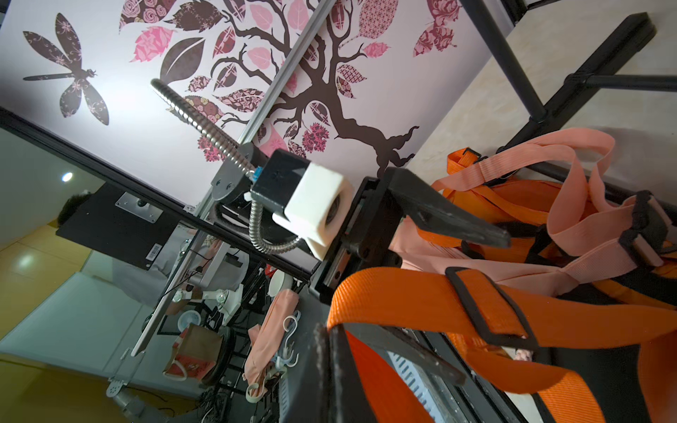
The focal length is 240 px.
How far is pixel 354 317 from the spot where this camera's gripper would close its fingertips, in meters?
0.012

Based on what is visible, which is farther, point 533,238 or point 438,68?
point 438,68

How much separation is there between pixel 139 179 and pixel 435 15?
925mm

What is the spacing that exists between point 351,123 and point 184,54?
0.458 m

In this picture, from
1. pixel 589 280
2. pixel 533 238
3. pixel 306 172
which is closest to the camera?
pixel 306 172

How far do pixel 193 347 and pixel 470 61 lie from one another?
202.2cm

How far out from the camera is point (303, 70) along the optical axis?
0.644 meters

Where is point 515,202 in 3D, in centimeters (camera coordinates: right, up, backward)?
(30.3, 0.1, -38.6)

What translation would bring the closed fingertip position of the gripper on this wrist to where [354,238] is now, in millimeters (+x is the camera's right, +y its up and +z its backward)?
(17, 26, -81)

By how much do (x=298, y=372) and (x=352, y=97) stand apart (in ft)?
2.468

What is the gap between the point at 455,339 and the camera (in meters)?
0.110

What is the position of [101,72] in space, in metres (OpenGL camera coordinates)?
(-0.530, 0.283, -0.548)

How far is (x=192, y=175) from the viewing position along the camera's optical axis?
672 mm

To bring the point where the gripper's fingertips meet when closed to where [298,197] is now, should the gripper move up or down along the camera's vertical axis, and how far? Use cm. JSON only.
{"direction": "up", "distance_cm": 5.3}

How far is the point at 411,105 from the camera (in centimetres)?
74.6

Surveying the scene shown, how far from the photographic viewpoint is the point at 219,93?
0.616 m

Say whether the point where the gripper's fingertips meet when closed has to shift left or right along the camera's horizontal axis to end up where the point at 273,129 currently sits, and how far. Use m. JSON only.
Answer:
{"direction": "left", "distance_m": 0.164}

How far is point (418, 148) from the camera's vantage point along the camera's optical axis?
2.637 feet

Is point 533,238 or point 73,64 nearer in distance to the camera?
point 533,238

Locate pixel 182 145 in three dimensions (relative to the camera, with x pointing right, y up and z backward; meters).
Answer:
(-0.397, 0.146, -0.640)

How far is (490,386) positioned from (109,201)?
98.4 centimetres

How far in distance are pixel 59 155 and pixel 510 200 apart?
97.1 centimetres

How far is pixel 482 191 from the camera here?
42.1 cm

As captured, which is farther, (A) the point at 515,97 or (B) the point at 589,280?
(A) the point at 515,97

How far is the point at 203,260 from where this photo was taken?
83.0 centimetres

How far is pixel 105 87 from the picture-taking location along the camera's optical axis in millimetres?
560

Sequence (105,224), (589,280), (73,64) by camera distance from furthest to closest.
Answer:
(105,224) → (73,64) → (589,280)
